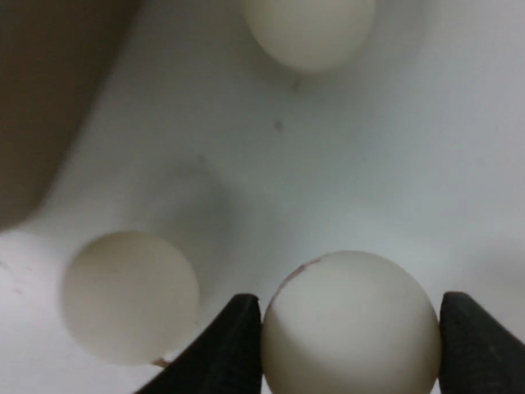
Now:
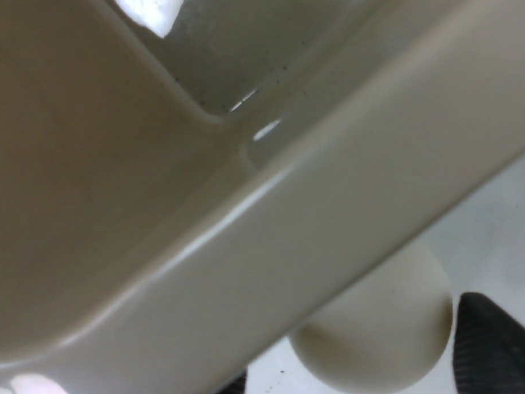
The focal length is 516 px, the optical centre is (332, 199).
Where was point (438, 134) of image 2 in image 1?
out of view
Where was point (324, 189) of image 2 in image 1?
out of view
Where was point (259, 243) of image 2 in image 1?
out of view
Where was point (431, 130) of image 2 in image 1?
out of view
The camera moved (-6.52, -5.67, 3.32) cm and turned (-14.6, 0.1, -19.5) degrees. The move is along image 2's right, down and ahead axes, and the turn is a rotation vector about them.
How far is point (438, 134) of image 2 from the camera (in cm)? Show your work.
Same point in image 1: out of view, so can't triangulate
Depth by eye ≈ 4.7 cm
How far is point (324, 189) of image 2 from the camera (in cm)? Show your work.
Same point in image 1: out of view, so can't triangulate
Depth by eye ≈ 4.8 cm
